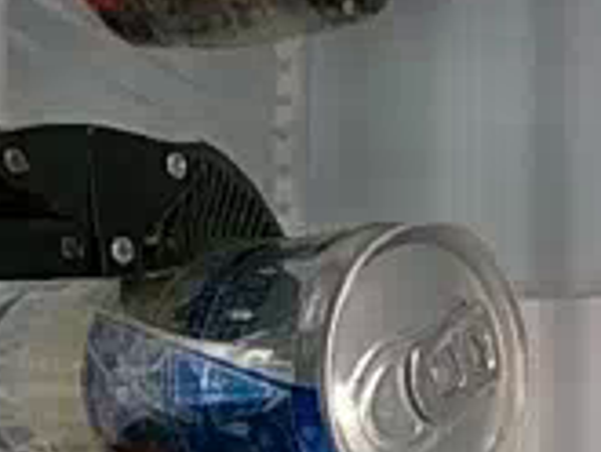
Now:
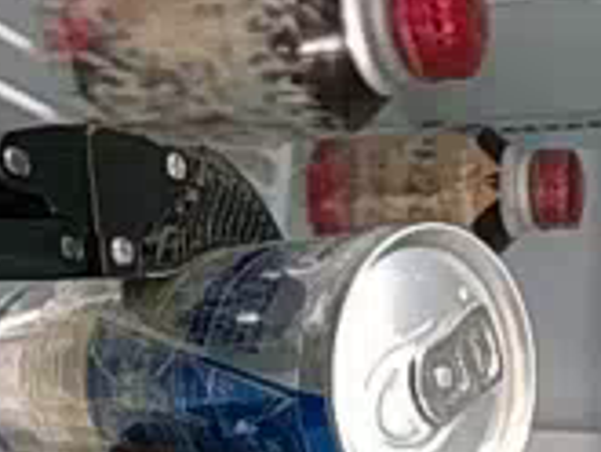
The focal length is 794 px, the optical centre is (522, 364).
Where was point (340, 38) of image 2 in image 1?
out of view
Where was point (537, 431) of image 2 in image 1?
hidden
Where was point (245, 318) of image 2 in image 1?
moved
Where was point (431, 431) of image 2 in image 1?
moved
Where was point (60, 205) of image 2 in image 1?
on the gripper
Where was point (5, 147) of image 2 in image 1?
on the gripper
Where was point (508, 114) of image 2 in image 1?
out of view
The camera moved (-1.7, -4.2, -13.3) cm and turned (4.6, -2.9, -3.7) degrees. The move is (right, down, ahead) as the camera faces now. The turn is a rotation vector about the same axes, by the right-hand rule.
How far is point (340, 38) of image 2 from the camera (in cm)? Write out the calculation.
Match in image 1: out of view, so can't triangulate
Estimated depth ≈ 22.0 cm
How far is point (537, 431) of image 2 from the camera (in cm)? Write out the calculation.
Match in image 1: hidden, so can't triangulate
Estimated depth ≈ 49.7 cm
